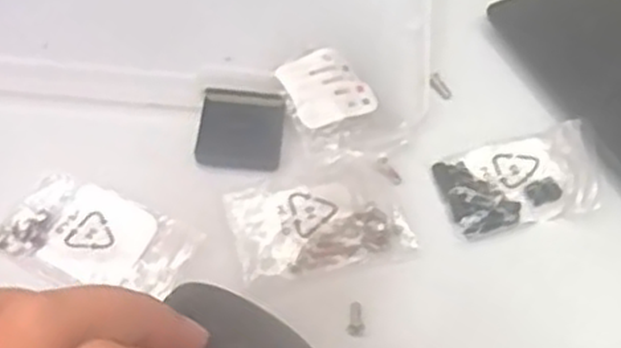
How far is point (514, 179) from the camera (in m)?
0.360
